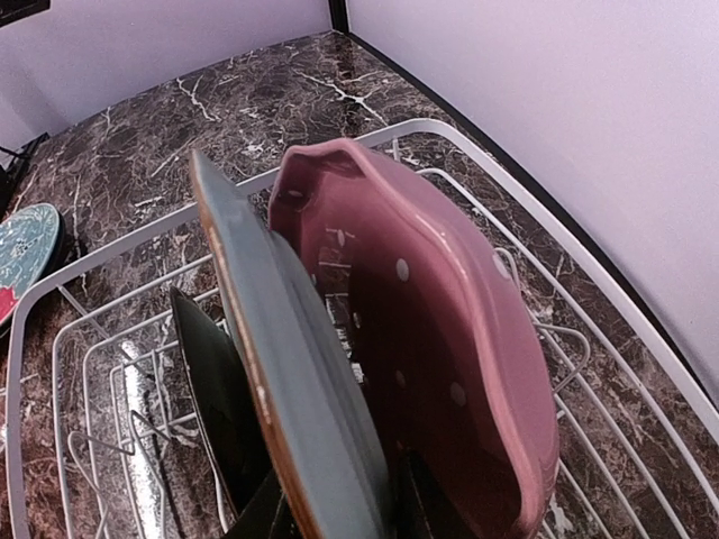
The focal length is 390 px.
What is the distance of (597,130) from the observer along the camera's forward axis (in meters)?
0.273

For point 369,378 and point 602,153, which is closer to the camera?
point 369,378

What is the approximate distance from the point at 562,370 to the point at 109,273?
0.422m

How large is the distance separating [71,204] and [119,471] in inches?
15.51

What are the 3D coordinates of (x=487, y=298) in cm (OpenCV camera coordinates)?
(2.6, 0.5, 6.9)

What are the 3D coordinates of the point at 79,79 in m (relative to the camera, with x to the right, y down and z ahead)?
(-0.567, -0.404, 0.603)

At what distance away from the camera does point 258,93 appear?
1.789ft

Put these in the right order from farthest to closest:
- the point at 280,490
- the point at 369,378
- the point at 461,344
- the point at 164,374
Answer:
the point at 164,374 > the point at 369,378 > the point at 461,344 > the point at 280,490

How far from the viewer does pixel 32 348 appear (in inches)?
11.85

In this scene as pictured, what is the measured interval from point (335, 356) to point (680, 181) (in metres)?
0.291

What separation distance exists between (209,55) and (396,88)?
453 mm

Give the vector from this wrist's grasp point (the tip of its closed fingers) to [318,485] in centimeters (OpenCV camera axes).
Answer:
(-0.6, -1.5, -3.4)

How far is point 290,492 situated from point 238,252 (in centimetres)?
4.8

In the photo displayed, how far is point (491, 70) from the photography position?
38.0 centimetres

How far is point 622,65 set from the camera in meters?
0.216

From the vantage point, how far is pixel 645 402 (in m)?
0.211

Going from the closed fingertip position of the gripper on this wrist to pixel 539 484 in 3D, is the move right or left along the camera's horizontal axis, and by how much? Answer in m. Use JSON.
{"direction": "right", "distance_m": 0.037}

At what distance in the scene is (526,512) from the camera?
6.2 cm

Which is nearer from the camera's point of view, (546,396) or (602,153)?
(546,396)

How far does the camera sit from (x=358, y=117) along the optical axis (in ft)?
1.510

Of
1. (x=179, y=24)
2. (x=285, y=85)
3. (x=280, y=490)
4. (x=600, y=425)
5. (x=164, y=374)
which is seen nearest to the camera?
(x=280, y=490)

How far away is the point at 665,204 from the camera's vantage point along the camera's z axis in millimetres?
228

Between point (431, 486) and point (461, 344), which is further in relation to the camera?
point (461, 344)

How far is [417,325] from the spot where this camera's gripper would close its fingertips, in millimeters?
48

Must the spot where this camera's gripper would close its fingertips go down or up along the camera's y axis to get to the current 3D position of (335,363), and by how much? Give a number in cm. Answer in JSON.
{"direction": "up", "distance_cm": 3.2}

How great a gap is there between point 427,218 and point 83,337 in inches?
14.12

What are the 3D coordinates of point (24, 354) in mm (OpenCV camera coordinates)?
(-340, 87, 297)
